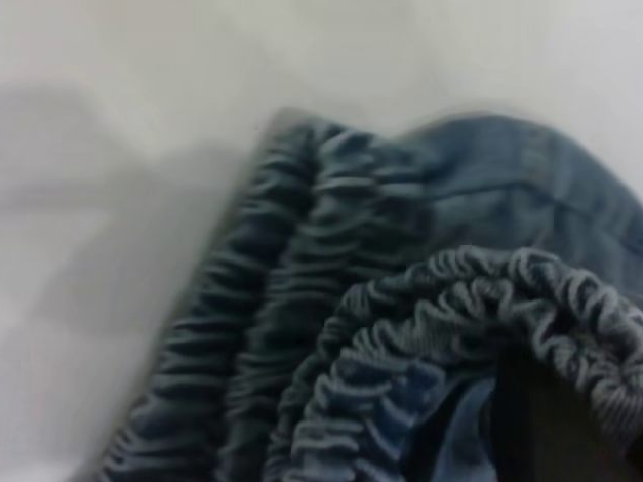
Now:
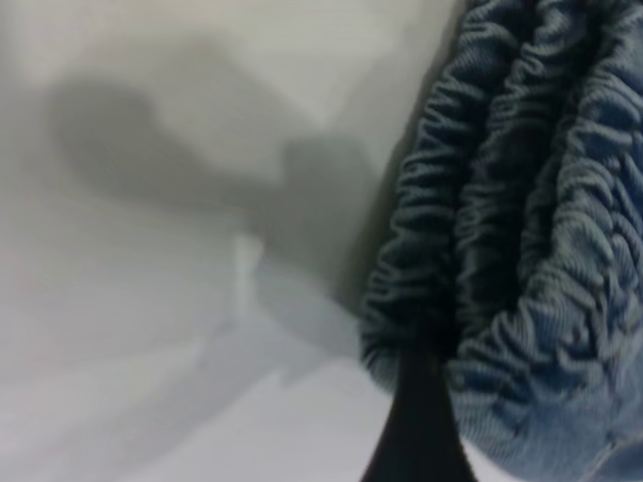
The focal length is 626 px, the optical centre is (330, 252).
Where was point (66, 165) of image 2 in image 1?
out of view
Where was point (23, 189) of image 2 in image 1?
out of view
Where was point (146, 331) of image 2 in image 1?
out of view
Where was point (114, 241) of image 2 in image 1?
out of view
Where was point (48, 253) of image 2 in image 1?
out of view
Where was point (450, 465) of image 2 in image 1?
on the gripper
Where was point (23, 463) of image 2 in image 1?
out of view
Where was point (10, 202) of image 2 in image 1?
out of view
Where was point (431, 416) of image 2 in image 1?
on the gripper
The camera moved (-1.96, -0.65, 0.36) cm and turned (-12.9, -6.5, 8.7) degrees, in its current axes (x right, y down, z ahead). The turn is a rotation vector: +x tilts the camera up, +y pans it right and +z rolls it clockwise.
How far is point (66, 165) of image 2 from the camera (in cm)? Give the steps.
Same point in image 1: out of view, so can't triangulate
Depth by eye ~ 10.8 cm
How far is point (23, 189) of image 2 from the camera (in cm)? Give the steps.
Same point in image 1: out of view, so can't triangulate
Depth by eye ~ 10.5 cm
